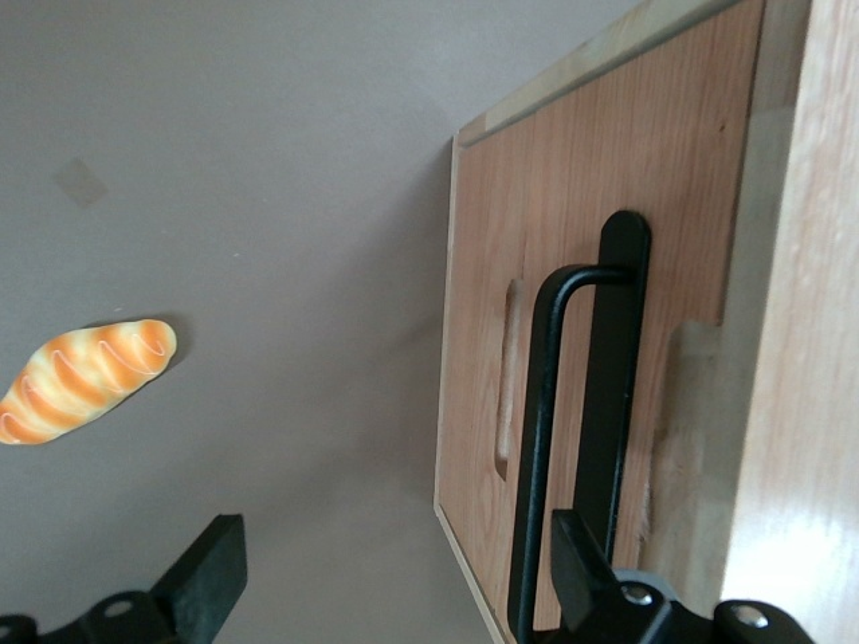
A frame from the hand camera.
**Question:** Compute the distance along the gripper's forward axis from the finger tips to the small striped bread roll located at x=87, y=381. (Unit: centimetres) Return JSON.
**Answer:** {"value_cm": 19.3}

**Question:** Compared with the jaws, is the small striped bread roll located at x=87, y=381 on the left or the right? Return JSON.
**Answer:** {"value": "left"}

